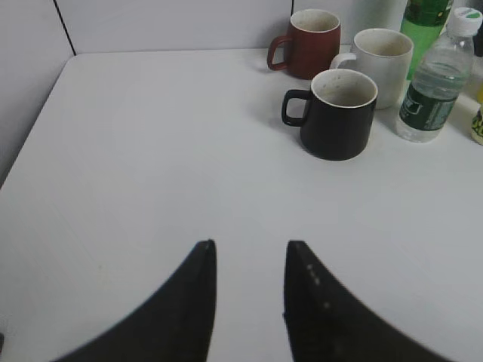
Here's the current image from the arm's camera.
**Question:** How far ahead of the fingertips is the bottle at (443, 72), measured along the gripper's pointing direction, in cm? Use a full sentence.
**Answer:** Moving straight along its axis, the tool tip reaches the level of the bottle at (443, 72) after 34.9cm.

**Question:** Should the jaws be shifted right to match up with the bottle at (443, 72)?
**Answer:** Yes.

